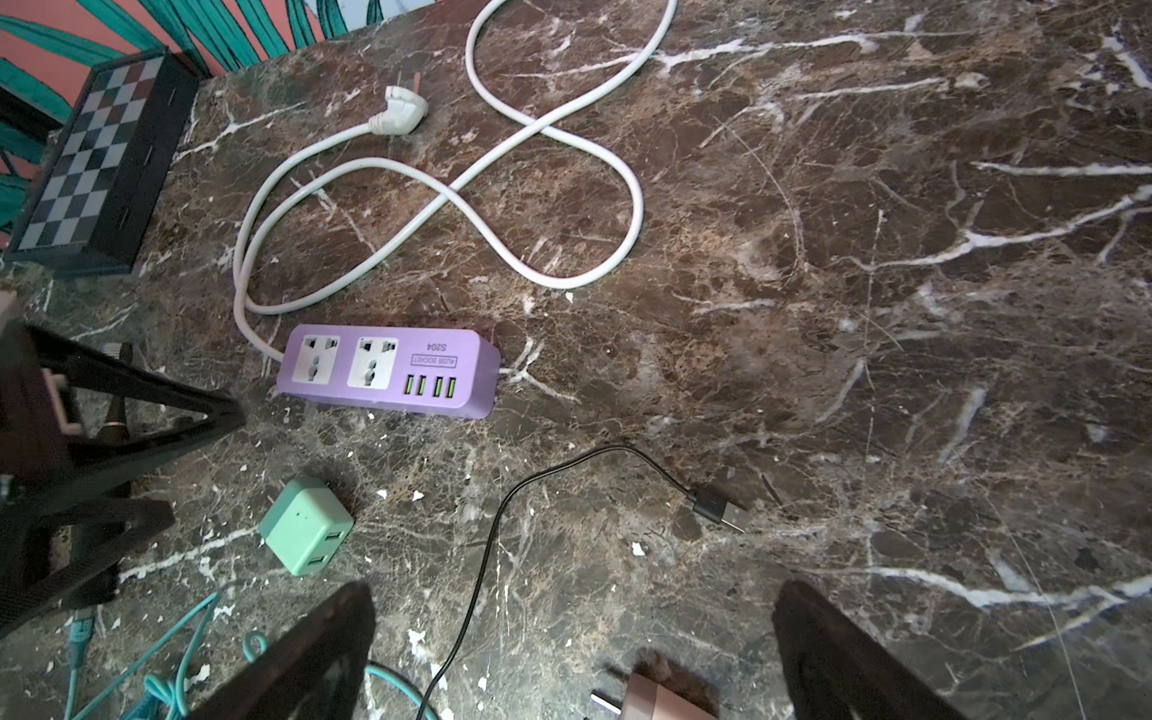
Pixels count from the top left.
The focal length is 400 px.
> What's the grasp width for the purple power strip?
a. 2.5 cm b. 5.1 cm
b
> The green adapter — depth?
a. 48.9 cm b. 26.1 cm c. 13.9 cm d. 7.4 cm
b
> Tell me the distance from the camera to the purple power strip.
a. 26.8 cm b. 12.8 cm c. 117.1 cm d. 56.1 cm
a
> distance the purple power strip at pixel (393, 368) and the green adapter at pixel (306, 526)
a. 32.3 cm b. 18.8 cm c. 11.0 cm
c
